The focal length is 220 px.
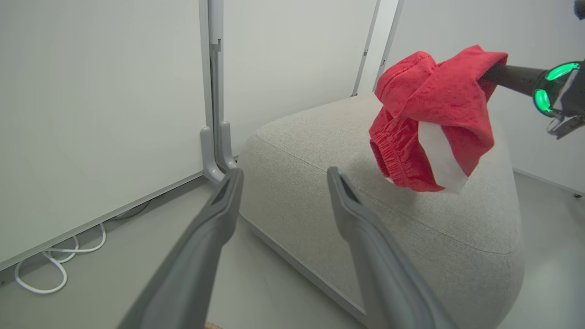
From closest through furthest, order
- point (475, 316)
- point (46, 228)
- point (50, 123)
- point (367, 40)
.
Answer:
1. point (475, 316)
2. point (50, 123)
3. point (46, 228)
4. point (367, 40)

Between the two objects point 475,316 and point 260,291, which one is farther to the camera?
point 260,291

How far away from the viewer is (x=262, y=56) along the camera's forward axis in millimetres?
789

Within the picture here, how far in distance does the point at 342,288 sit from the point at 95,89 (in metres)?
0.649

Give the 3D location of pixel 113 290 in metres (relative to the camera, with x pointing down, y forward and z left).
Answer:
(0.306, 0.487, 0.410)

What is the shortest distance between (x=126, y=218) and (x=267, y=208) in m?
0.489

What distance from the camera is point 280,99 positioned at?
966mm

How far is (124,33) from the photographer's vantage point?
463mm

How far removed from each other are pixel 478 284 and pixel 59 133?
771 millimetres

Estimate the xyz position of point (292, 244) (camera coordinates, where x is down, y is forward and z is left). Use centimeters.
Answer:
(18.7, 47.6, 0.1)

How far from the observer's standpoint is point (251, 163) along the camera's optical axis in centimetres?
50.2

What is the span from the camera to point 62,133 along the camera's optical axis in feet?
1.443

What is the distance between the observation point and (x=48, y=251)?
0.527 meters

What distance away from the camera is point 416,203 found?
0.334 m

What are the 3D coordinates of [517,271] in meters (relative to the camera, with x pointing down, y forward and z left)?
(0.153, 0.281, -0.301)

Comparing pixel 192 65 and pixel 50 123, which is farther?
pixel 192 65

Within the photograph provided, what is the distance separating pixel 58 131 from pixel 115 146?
0.373 feet

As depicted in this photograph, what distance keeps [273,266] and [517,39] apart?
4.447ft

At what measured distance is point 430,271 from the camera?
30.2cm

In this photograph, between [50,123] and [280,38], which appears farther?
[280,38]

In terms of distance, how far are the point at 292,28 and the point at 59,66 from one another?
0.698 meters

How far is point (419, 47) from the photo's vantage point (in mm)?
1149

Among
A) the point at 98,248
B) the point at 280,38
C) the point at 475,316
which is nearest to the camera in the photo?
the point at 475,316
